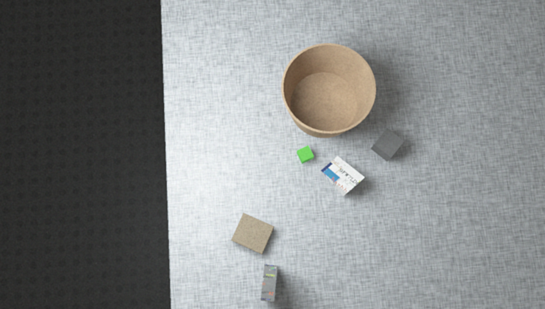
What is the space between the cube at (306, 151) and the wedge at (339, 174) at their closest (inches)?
1.1
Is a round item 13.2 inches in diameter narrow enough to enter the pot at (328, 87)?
nope
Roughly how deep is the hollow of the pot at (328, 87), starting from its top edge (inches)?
4.0
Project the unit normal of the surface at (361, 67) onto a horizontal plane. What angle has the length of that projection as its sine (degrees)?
81
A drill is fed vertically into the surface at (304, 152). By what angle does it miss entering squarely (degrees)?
0
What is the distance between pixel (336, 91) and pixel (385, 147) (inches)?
6.3
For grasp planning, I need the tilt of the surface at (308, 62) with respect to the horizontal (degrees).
81
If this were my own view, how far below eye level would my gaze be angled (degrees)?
78
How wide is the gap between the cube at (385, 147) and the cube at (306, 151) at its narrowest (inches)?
4.7
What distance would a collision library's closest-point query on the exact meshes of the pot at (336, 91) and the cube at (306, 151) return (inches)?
0.9
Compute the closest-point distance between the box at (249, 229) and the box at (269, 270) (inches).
0.8
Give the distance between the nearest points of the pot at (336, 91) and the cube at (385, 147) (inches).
2.1
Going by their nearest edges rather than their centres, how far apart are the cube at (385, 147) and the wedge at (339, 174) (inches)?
2.4
